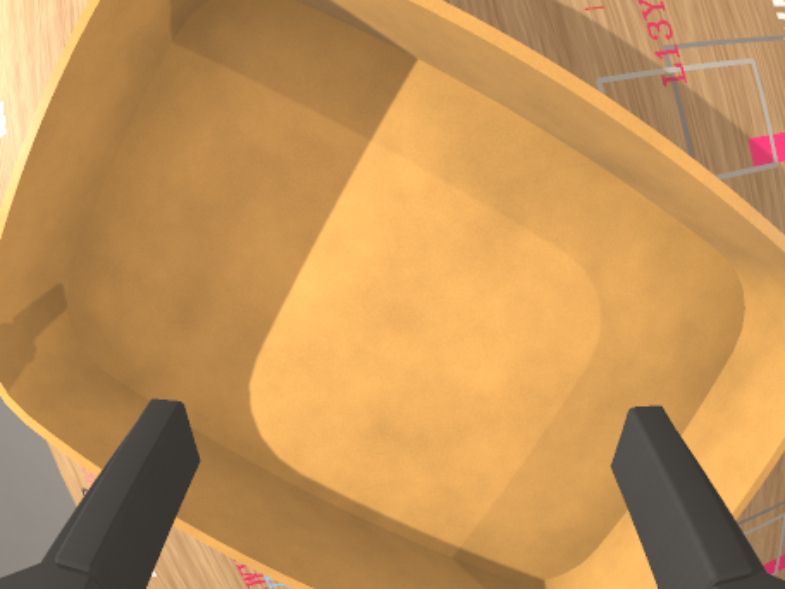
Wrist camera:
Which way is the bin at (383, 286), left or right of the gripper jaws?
left
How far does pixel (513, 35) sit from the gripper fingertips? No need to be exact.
around 189 mm
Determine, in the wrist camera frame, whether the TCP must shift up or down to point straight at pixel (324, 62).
up
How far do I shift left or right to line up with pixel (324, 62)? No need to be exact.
36 mm left
